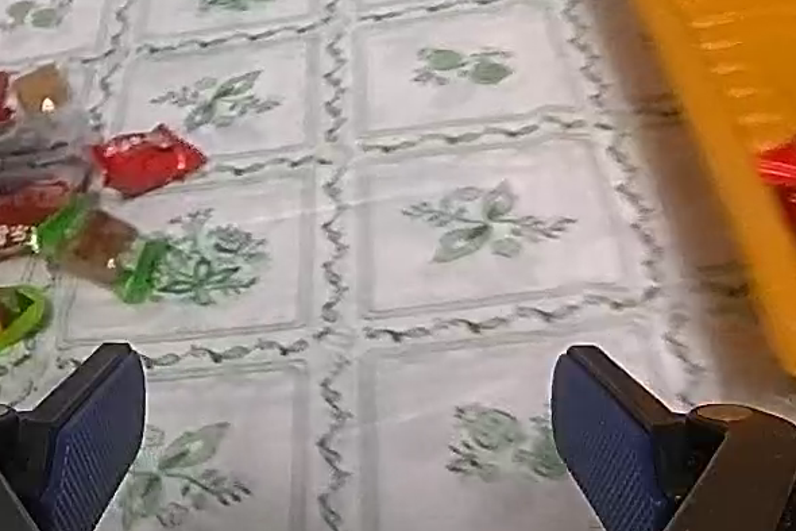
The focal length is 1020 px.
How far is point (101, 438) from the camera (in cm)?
11.1
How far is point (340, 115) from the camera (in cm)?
38.9
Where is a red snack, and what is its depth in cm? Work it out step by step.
Position in the image: (136, 160)
Endpoints: (102, 175), (186, 142)
Apparent size = sqrt((186 - 102)^2 + (175 - 142)^2) = 90 px
True size: about 3.3 cm
Depth = focal length * true size / apparent size = 1020 * 3.3 / 90 = 37.4 cm
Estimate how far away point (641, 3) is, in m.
0.303
